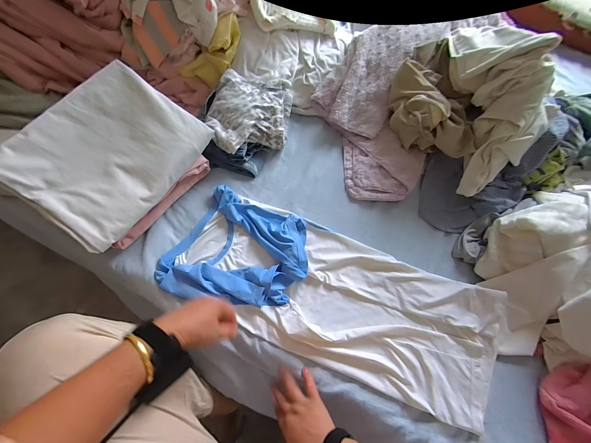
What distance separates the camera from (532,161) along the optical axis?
55.0 cm

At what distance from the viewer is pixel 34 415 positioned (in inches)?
8.81

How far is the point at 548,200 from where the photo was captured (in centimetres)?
54.6

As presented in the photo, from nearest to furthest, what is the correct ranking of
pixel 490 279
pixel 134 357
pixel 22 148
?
pixel 134 357 → pixel 22 148 → pixel 490 279

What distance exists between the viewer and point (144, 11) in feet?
1.668

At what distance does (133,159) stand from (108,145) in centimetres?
5.2

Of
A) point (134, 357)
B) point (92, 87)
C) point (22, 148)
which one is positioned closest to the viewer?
point (134, 357)

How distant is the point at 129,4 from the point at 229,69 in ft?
0.686

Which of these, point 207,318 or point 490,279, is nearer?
point 207,318

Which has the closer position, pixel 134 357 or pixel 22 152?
pixel 134 357

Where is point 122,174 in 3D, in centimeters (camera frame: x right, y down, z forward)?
(-31.3, -8.5, 46.9)

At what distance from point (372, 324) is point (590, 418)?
36.7 centimetres

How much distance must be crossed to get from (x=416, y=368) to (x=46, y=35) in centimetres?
95.7

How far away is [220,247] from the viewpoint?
0.542 meters

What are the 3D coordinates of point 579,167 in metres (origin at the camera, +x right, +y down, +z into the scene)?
(0.645, -0.123, 0.590)

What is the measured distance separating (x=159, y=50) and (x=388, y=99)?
52.6 centimetres

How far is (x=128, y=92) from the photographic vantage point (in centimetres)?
49.1

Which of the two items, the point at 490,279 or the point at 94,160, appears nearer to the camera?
the point at 94,160

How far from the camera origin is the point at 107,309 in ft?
2.730

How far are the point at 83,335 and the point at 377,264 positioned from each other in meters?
0.500

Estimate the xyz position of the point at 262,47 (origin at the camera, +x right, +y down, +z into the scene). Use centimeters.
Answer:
(-7.9, -41.8, 62.5)

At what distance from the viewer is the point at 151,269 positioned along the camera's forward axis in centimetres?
49.3

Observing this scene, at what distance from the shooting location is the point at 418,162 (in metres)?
0.631
